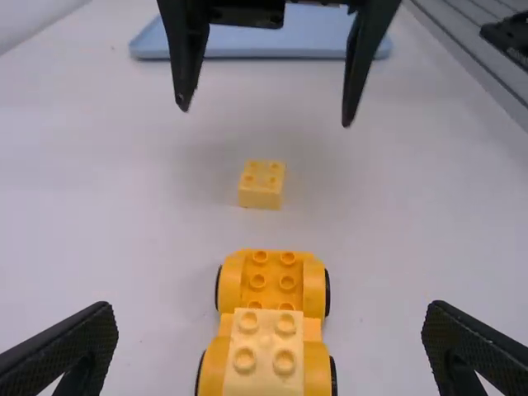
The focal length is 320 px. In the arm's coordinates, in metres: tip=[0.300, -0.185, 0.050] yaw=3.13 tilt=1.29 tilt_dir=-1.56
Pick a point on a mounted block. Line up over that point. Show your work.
Mounted block: pixel (266, 351)
Going straight down, the gripper lands at: (281, 376)
Error right in the picture ≈ -0.006 m
Error up in the picture ≈ 0.010 m
Picture right, in the arm's axes = (cos(yaw), sin(yaw)) = (cos(3.13), sin(3.13)) = (-1.000, 0.012)
Picture up, in the arm's axes = (-sin(yaw), cos(yaw)) = (-0.012, -1.000)
Move = error right × picture right + error up × picture up = -0.006 × (-1.000, 0.012) + 0.010 × (-0.012, -1.000) = (0.006, -0.010) m
Goal = tip + move = (0.300, -0.185) + (0.006, -0.010) = (0.306, -0.195) m
Distance to move = √(0.006² + (-0.010)²) = 0.012 m
Already lined up (within 0.02 m)? 0.012 < 0.02, so yes
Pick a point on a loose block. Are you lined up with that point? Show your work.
Loose block: pixel (261, 196)
Going straight down, the gripper lands at: (281, 376)
Error right in the picture ≈ -0.013 m
Error up in the picture ≈ 0.133 m
Picture right, in the arm's axes = (cos(yaw), sin(yaw)) = (cos(3.13), sin(3.13)) = (-1.000, 0.012)
Picture up, in the arm's axes = (-sin(yaw), cos(yaw)) = (-0.012, -1.000)
Move = error right × picture right + error up × picture up = -0.013 × (-1.000, 0.012) + 0.133 × (-0.012, -1.000) = (0.011, -0.133) m
Goal = tip + move = (0.300, -0.185) + (0.011, -0.133) = (0.311, -0.318) m
Distance to move = √(0.011² + (-0.133)²) = 0.133 m
Lined up (within 0.02 m)? 0.133 ≥ 0.02, so no
